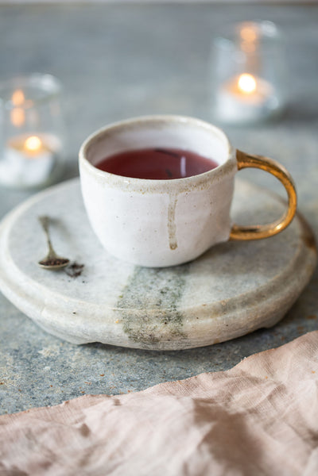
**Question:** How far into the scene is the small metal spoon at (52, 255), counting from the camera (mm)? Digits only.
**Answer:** 441

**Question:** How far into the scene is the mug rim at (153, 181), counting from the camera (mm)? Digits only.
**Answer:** 397

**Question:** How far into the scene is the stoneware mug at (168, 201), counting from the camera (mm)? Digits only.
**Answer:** 400

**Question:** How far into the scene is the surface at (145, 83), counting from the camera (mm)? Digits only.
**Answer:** 753

